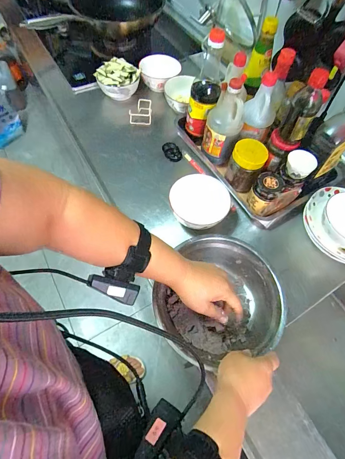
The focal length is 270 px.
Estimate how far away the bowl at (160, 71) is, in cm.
89.3
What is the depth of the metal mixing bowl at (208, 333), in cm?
52.1
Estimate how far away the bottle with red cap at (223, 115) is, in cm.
65.4
